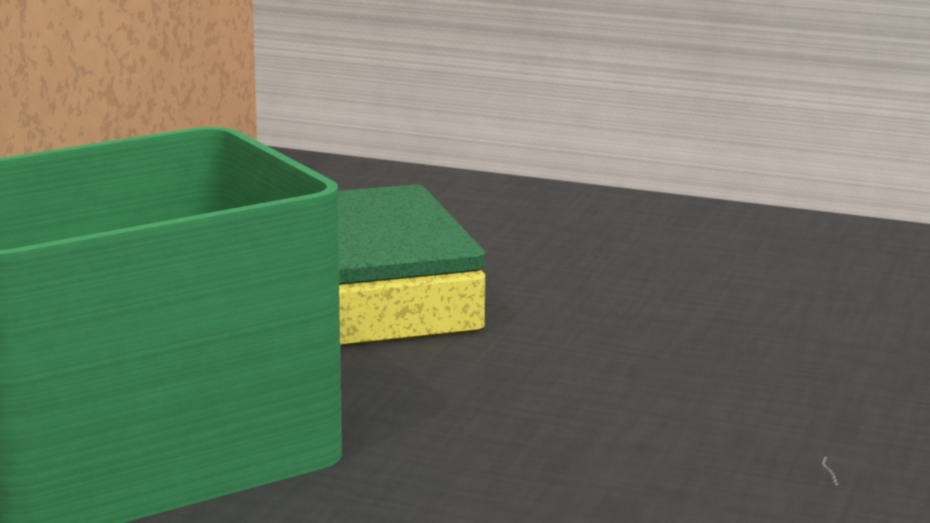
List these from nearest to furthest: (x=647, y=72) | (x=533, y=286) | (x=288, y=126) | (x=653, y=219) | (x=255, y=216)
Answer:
(x=255, y=216) < (x=533, y=286) < (x=653, y=219) < (x=647, y=72) < (x=288, y=126)

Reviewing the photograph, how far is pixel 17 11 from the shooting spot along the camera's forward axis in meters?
0.501

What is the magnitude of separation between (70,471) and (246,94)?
0.271m

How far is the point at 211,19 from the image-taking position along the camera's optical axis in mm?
622

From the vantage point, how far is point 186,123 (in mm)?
612

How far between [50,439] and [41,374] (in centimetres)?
1.6

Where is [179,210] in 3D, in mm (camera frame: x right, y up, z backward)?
(-75, 14, -480)

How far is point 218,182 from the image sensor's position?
48.1 cm

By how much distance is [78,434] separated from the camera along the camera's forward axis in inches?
16.05

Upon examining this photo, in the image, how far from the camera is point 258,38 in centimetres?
86.2

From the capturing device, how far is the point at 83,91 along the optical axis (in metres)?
0.541

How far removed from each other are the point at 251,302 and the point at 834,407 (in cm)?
16.3

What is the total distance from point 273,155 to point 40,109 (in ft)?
0.321

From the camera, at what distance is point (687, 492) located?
0.438 metres

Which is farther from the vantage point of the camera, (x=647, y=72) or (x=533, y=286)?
(x=647, y=72)

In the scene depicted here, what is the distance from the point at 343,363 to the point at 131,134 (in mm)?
118

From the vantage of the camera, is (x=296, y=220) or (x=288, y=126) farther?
(x=288, y=126)

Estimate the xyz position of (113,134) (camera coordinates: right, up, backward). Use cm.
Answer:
(-10.9, 3.9, -56.3)

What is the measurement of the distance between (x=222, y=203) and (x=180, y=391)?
0.079 meters

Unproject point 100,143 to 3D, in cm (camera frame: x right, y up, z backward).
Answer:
(-9.3, 3.0, -46.3)

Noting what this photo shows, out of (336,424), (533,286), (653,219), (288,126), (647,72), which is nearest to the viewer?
(336,424)

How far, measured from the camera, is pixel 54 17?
1.706 feet
